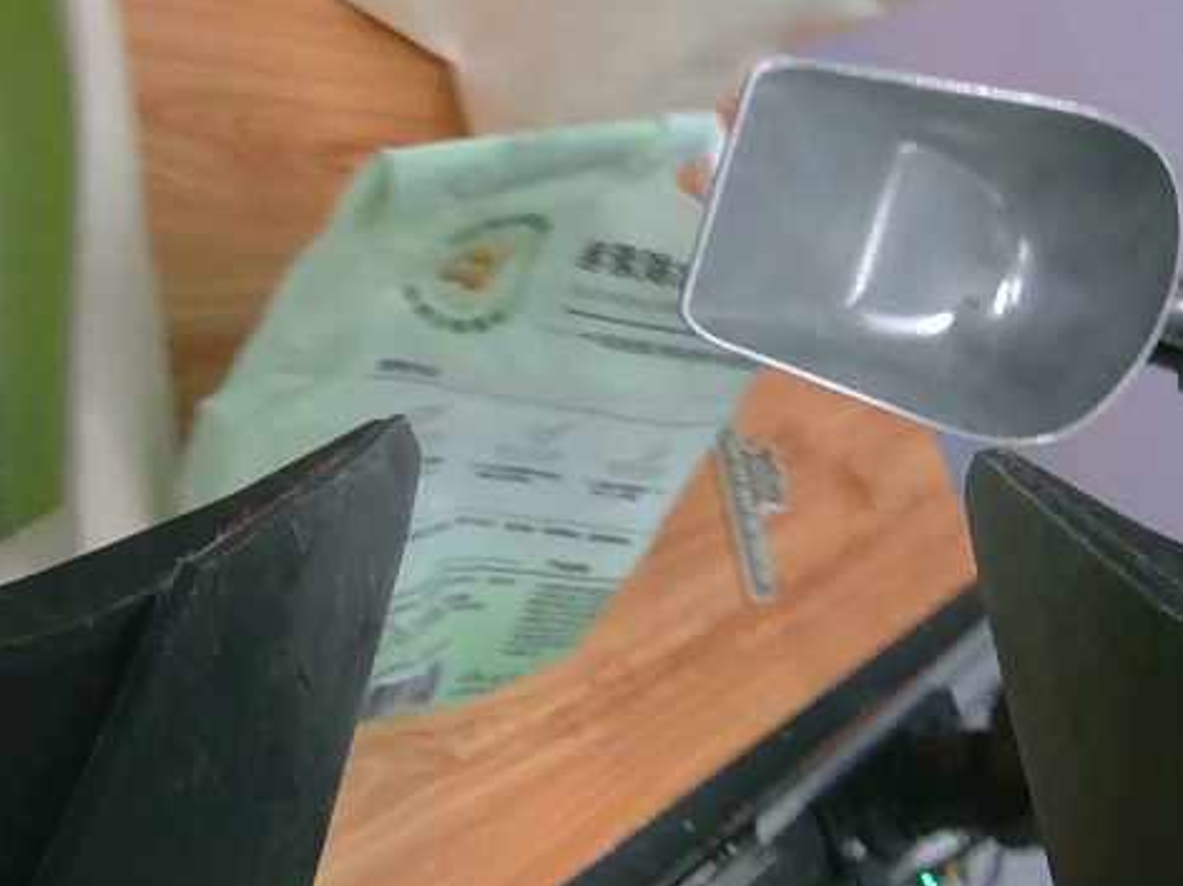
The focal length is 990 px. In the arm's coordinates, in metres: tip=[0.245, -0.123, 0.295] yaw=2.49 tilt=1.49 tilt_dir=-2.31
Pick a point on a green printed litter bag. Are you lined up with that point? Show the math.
Green printed litter bag: at (483, 294)
Where the gripper would land if lowered straight down: (37, 698)
Error right in the picture ≈ 0.035 m
Error up in the picture ≈ 0.101 m
Picture right, in the arm's axes = (cos(yaw), sin(yaw)) = (cos(2.49), sin(2.49)) = (-0.795, 0.606)
Picture up, in the arm's axes = (-sin(yaw), cos(yaw)) = (-0.606, -0.795)
Move = error right * picture right + error up * picture up = 0.035 * (-0.795, 0.606) + 0.101 * (-0.606, -0.795) = (-0.089, -0.059) m
Target = tip + move = (0.245, -0.123) + (-0.089, -0.059) = (0.156, -0.182) m
Distance to move = sqrt((-0.089)^2 + (-0.059)^2) = 0.107 m
Lined up (within 0.02 m)? 0.107 >= 0.02, so no
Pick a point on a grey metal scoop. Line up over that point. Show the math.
Grey metal scoop: at (953, 252)
Where the gripper would land if lowered straight down: (37, 698)
Error right in the picture ≈ 0.094 m
Error up in the picture ≈ 0.089 m
Picture right, in the arm's axes = (cos(yaw), sin(yaw)) = (cos(2.49), sin(2.49)) = (-0.795, 0.606)
Picture up, in the arm's axes = (-sin(yaw), cos(yaw)) = (-0.606, -0.795)
Move = error right * picture right + error up * picture up = 0.094 * (-0.795, 0.606) + 0.089 * (-0.606, -0.795) = (-0.129, -0.014) m
Target = tip + move = (0.245, -0.123) + (-0.129, -0.014) = (0.116, -0.137) m
Distance to move = sqrt((-0.129)^2 + (-0.014)^2) = 0.130 m
Lined up before the move (within 0.02 m)? 0.130 >= 0.02, so no
